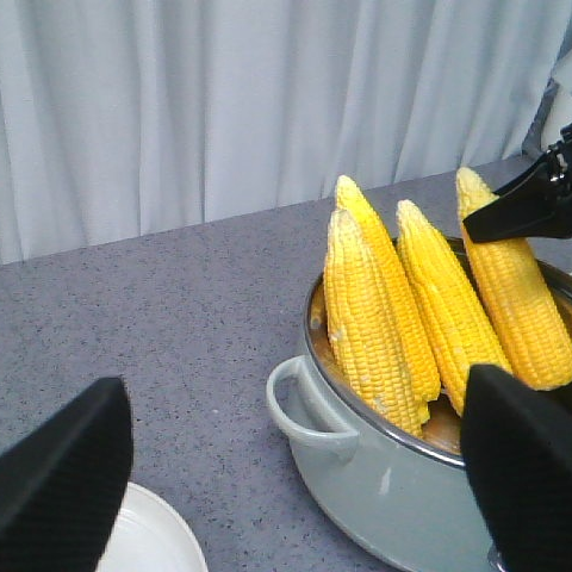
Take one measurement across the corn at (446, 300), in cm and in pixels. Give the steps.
Real size ≈ 4.5 cm
Endpoints: (421, 312), (474, 289)
Apparent size = √((474 − 421)² + (312 − 289)²) = 58 px
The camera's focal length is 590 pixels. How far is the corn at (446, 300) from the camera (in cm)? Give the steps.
Distance = focal length × real size ÷ apparent size = 590 × 4.5 ÷ 58 = 45.8 cm
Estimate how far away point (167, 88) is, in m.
0.640
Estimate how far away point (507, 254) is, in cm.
46.3
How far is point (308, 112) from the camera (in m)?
0.770
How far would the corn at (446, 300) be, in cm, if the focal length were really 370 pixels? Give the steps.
Distance = focal length × real size ÷ apparent size = 370 × 4.5 ÷ 58 = 28.7 cm
